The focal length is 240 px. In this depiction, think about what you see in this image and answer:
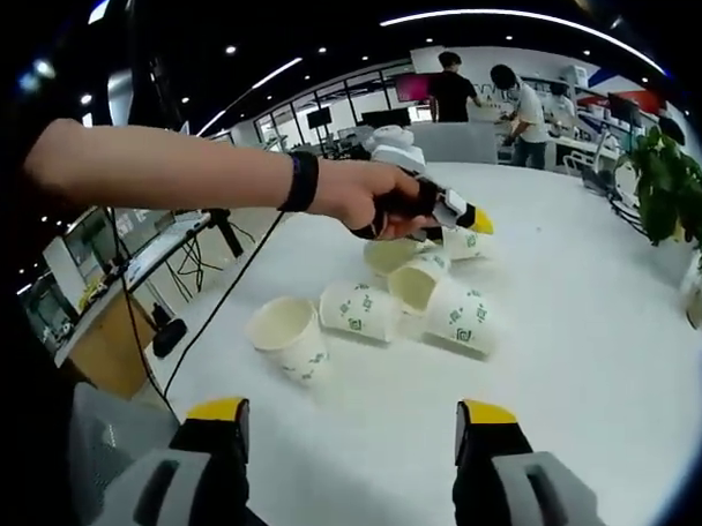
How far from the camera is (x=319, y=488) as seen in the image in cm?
14.4

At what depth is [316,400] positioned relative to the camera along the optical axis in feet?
0.75

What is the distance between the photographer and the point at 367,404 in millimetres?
213

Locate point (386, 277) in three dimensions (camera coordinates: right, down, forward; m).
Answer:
(0.056, 0.023, 0.380)

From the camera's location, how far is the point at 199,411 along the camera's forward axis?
0.236 feet

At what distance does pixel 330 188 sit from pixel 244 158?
0.08 m

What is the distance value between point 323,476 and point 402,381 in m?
0.13

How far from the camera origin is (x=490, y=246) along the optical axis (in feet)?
1.24

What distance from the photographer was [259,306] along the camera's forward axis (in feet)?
1.33

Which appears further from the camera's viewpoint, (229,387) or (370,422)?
(229,387)

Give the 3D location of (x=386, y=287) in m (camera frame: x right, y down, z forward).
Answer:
(0.053, 0.037, 0.358)

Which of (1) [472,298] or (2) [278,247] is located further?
(2) [278,247]

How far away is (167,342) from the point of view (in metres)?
0.36

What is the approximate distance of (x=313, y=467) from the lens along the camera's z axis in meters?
0.16

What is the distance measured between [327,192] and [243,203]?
76 mm

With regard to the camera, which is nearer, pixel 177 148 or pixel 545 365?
pixel 177 148

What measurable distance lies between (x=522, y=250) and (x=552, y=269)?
68mm

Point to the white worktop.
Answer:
(582, 370)
